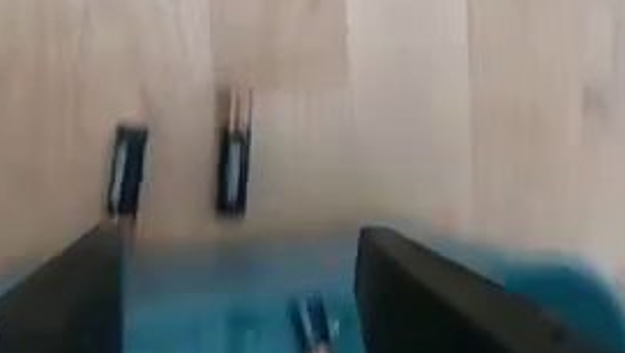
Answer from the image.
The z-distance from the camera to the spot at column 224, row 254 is 25.9 cm.
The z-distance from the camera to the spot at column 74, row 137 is 23.3 cm.
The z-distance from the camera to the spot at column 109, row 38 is 23.1 cm.
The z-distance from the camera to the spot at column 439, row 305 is 8.5 cm.
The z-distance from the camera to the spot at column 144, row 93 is 23.9 cm.
